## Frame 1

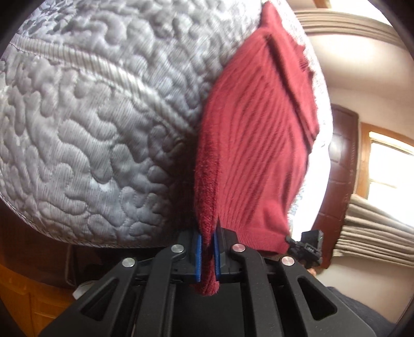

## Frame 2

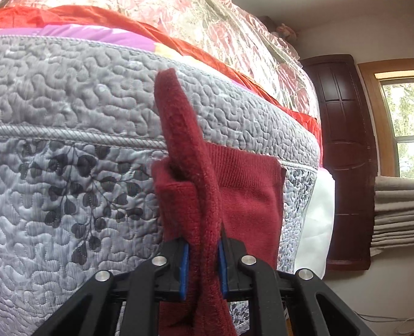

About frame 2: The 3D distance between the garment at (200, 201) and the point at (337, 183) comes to 144 cm.
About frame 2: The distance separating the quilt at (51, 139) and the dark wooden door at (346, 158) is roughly 157 cm.
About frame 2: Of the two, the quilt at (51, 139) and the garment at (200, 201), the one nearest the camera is the garment.
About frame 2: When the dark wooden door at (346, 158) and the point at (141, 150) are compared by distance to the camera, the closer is the point at (141, 150).
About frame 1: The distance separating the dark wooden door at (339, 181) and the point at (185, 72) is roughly 174 cm.
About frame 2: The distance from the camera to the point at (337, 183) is 115 cm.
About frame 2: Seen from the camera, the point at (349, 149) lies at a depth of 111 cm.
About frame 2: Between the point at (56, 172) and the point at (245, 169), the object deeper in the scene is the point at (245, 169).
